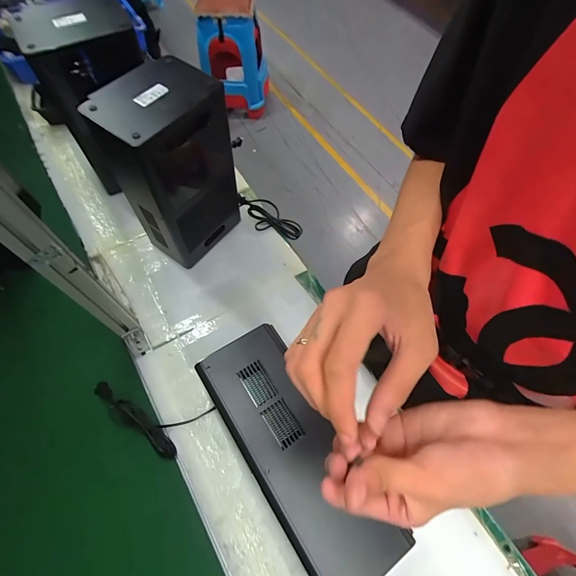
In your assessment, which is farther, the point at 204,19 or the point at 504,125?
the point at 204,19

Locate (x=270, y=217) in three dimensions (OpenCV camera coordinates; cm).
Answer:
(-4.4, -18.2, 87.3)

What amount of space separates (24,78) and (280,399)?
125.0 cm

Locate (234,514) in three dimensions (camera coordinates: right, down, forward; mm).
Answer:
(-92, 391, 590)

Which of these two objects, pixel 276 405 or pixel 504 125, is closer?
pixel 504 125

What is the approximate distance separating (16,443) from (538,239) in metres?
0.873

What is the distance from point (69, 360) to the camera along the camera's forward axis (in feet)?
2.306

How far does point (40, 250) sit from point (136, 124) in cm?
22.6

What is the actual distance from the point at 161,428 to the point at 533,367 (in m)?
0.598

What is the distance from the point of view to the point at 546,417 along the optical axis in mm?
236

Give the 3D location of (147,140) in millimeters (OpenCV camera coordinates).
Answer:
(-208, -219, 505)

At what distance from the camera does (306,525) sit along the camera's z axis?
0.481 m

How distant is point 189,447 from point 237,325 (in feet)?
0.825

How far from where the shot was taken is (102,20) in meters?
0.604

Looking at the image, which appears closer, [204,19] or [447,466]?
[447,466]

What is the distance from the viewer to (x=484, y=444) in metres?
0.220

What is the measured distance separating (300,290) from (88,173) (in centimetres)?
64.7

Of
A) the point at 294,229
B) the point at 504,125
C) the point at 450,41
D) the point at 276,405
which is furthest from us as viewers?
the point at 294,229

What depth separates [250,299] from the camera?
774 millimetres

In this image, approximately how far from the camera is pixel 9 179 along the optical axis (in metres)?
0.774

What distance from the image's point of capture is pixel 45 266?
0.454 m

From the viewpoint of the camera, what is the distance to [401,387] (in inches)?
8.39

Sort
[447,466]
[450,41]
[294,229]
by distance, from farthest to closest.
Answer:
[294,229], [450,41], [447,466]
